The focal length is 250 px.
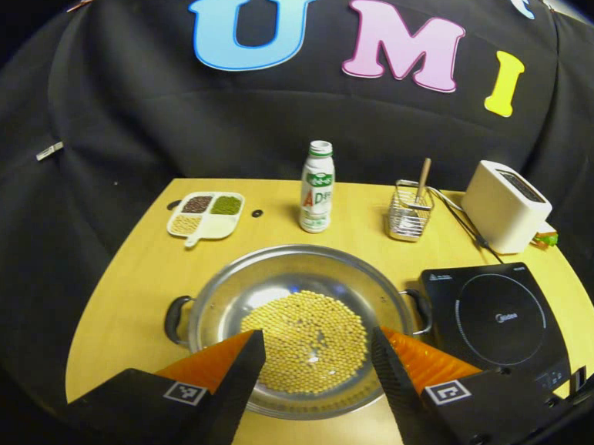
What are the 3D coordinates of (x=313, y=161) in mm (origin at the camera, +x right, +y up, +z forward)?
(29, 121, 416)

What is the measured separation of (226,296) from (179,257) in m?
0.173

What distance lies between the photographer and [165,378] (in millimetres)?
71

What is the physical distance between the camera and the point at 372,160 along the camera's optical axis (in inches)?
27.24

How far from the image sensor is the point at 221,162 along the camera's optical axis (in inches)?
26.55

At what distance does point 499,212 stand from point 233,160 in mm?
705

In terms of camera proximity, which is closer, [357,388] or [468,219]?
[357,388]

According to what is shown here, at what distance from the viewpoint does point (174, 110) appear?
0.548 metres

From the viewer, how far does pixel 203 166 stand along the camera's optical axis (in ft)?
2.209

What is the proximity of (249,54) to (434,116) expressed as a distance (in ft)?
1.790

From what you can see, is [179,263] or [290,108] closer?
[179,263]

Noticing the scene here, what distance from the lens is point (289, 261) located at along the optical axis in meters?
0.361

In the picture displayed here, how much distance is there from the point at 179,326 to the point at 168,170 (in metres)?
0.539

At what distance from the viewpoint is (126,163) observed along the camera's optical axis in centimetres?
61.9

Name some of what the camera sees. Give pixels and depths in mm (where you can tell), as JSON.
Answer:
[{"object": "black induction cooktop", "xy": [495, 316], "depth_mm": 256}, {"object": "cord", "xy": [468, 229]}, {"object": "wooden stick", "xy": [424, 175], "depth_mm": 476}, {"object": "wide steel pot", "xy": [284, 281], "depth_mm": 373}, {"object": "drink bottle", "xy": [317, 187], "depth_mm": 434}, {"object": "white toaster", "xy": [505, 205], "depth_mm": 390}]

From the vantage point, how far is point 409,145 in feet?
2.112

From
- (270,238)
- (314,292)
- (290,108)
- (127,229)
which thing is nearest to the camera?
(314,292)

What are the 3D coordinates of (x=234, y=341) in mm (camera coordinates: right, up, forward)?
(-37, -78, 125)
